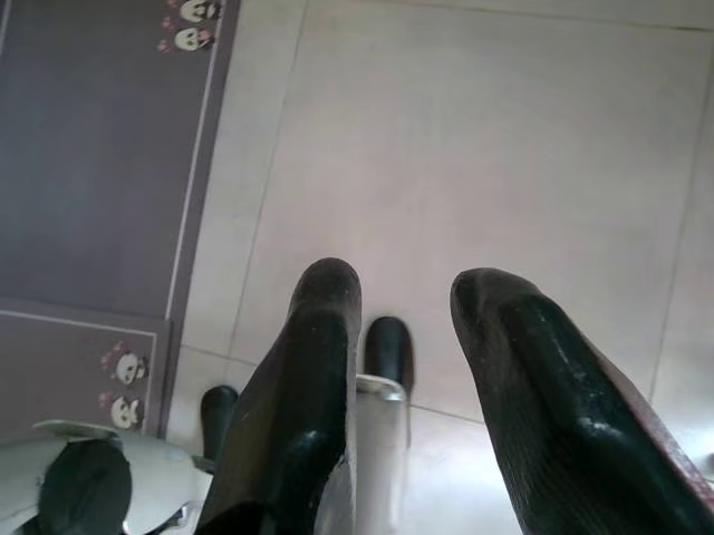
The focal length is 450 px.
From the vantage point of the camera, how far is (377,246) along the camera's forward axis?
0.657 metres

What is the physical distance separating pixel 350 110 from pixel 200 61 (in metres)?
0.267

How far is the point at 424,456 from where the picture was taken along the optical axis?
630mm

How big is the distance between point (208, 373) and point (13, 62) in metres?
0.701

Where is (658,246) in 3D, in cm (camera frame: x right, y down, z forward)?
(40.7, -1.9, 60.9)

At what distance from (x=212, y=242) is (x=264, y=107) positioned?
22.7cm

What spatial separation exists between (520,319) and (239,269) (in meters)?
0.659

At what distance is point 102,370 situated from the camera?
0.713 metres

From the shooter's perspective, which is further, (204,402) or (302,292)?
(204,402)

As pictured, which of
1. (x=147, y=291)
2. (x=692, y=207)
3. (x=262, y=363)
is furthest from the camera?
(x=147, y=291)

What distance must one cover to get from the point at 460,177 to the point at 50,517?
0.568 metres

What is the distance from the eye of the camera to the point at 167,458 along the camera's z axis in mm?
372

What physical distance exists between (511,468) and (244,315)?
0.647m

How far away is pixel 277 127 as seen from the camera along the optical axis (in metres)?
0.698

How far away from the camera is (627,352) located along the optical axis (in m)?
0.609

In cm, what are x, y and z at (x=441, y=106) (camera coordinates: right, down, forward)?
(11.9, -22.5, 65.4)

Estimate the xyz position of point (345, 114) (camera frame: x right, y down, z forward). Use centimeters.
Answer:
(-2.1, -22.2, 67.9)

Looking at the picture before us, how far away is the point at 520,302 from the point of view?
7.3 centimetres

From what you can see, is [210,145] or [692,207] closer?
[692,207]

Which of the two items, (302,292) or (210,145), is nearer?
(302,292)

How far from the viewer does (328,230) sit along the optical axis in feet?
2.204

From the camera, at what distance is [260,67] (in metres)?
0.710

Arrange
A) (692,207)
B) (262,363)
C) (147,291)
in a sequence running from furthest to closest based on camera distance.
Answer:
(147,291) > (692,207) > (262,363)
